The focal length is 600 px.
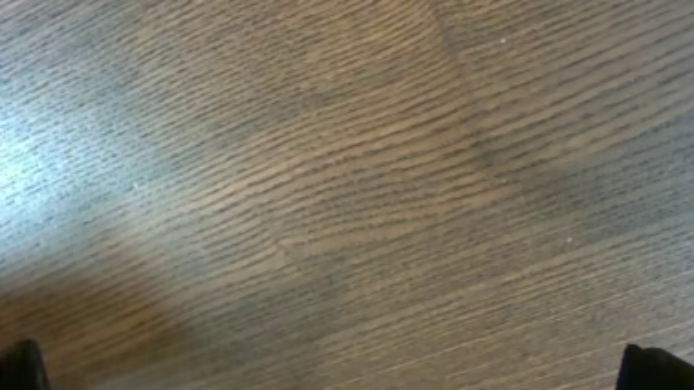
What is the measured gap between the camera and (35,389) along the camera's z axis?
0.092m

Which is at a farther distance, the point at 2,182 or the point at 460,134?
the point at 2,182

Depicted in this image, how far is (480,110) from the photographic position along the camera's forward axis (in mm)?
185

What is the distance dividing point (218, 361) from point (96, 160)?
83mm

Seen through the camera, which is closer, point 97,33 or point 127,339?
point 97,33

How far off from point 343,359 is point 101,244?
9.4 cm

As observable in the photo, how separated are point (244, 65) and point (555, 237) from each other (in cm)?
11.4

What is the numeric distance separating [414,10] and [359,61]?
2.3cm

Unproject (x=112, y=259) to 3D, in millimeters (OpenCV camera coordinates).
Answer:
(-82, 22, 211)

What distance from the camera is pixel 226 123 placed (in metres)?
0.195

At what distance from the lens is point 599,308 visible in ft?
0.642

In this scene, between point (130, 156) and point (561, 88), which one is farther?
point (130, 156)

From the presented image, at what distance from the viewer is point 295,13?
0.184 metres

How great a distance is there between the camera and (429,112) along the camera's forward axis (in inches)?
7.34

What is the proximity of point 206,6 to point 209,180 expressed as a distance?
5.7 cm

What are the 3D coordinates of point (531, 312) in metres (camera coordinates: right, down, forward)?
(0.061, 0.038, 0.198)

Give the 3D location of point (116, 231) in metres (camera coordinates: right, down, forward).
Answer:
(-0.080, 0.013, 0.208)

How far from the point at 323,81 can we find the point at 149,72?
5.8 centimetres

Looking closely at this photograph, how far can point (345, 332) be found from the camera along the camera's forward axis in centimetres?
20.8

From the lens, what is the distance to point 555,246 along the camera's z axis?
192 millimetres

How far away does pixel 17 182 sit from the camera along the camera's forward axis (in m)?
0.208
